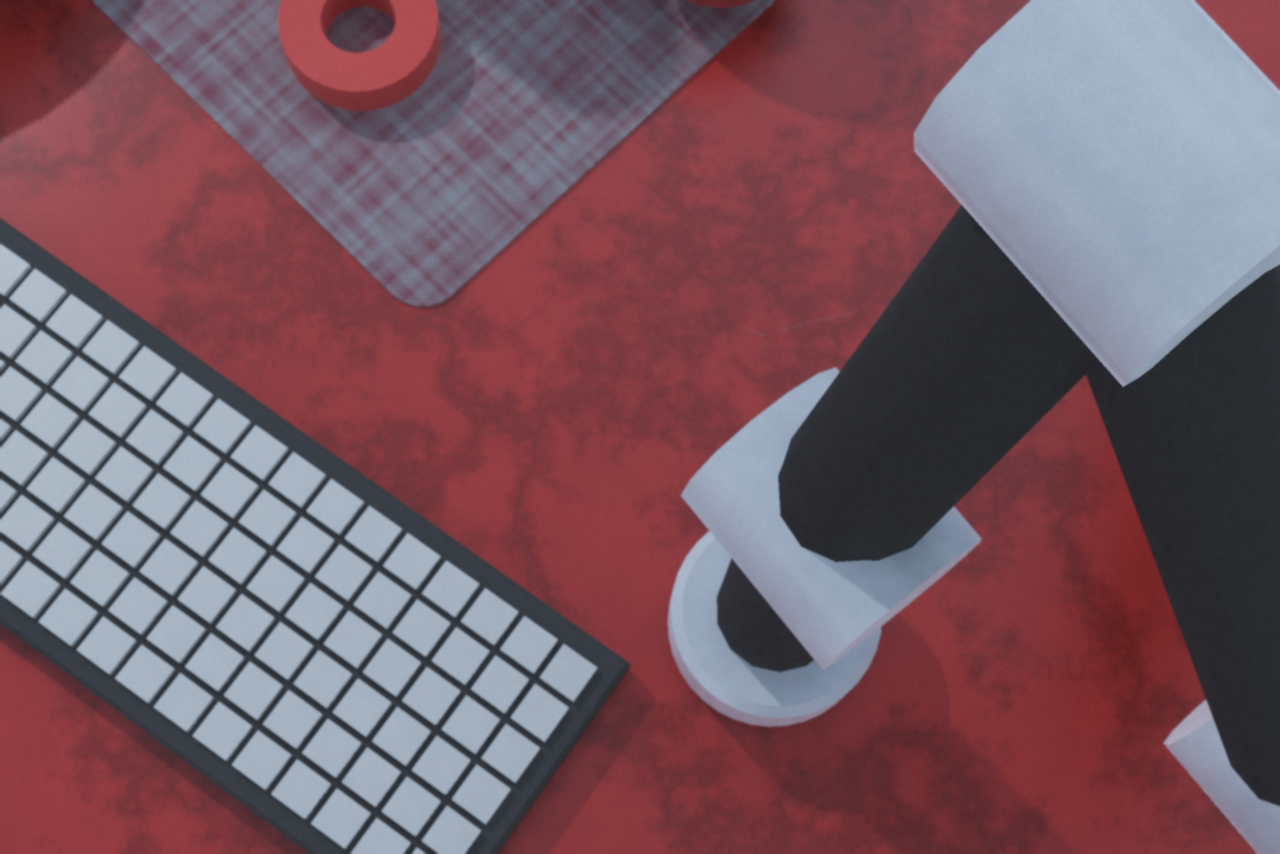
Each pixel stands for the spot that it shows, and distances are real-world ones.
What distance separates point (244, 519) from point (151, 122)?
18.6 cm

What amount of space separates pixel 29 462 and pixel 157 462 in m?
0.050

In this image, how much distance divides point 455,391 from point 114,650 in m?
0.170

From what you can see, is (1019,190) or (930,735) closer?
(1019,190)

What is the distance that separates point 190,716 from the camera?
72.6 centimetres

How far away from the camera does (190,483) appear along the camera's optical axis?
0.751 meters

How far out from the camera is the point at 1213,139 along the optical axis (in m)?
0.363

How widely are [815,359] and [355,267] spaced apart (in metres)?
0.197

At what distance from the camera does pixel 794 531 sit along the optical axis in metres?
0.545

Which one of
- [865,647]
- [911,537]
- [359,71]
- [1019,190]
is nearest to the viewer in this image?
[1019,190]

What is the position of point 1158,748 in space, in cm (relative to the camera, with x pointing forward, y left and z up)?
(75.1, -20.6, -12.8)

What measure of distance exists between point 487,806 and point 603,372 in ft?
0.606

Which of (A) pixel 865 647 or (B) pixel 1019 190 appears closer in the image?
(B) pixel 1019 190

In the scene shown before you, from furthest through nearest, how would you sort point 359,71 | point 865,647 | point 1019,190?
point 359,71
point 865,647
point 1019,190

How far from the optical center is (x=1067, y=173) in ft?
1.214

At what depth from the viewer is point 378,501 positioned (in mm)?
754

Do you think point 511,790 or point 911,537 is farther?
point 511,790

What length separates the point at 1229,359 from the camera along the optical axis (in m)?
0.410

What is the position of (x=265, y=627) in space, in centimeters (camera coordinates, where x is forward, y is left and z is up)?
(73.6, 14.6, -7.8)

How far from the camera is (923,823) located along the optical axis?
741 mm

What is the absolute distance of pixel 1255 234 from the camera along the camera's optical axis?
358 mm

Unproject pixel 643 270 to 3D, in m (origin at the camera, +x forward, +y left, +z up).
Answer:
(0.799, -0.001, 0.066)

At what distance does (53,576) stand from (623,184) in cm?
28.4
